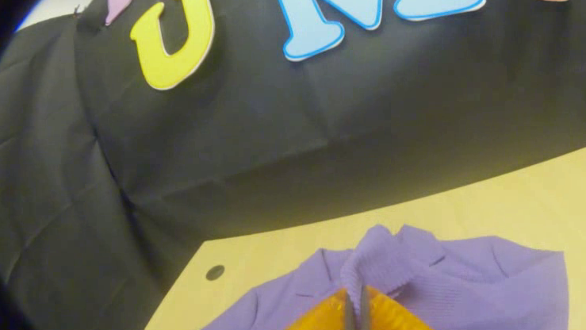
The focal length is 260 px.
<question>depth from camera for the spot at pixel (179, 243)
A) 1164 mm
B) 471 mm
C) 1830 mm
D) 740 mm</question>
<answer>D)</answer>
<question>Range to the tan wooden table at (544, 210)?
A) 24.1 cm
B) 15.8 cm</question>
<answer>A)</answer>
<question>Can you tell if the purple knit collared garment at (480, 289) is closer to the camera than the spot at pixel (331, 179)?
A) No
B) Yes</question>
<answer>B)</answer>
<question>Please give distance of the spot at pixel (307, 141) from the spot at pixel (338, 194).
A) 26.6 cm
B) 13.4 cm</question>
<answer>B)</answer>
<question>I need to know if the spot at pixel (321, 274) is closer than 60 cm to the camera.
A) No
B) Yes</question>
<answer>B)</answer>
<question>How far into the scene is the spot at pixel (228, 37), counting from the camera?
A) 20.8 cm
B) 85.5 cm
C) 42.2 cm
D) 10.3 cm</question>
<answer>C)</answer>
